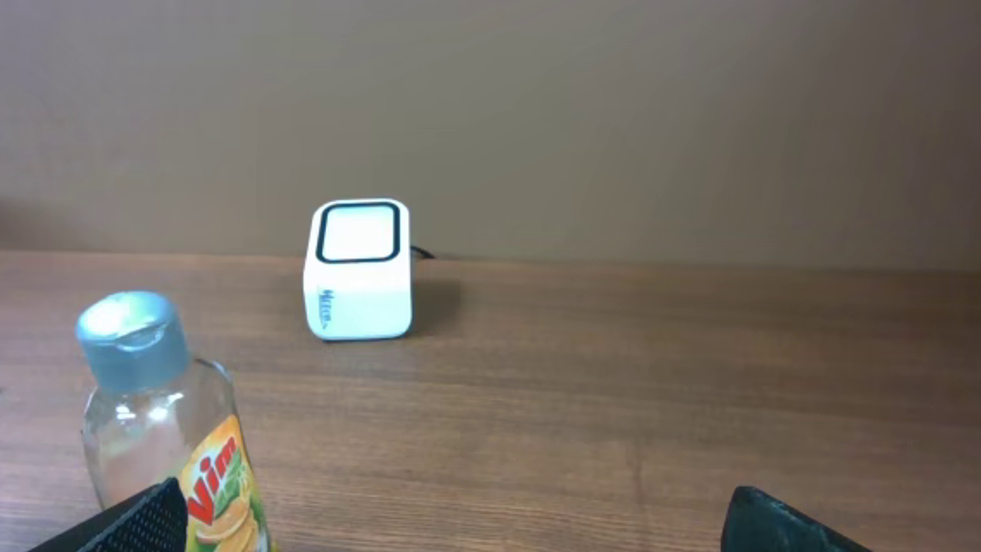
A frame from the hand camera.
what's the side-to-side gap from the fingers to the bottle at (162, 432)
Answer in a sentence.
The sideways correction needed to align the end effector with the bottle at (162, 432) is 10.4 cm to the left.
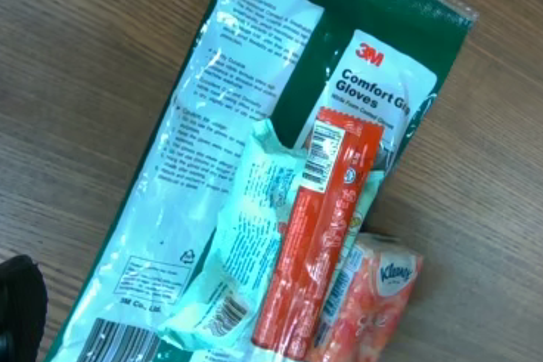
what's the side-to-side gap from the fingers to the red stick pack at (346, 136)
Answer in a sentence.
The sideways correction needed to align the end effector with the red stick pack at (346, 136) is 1.5 cm to the right.
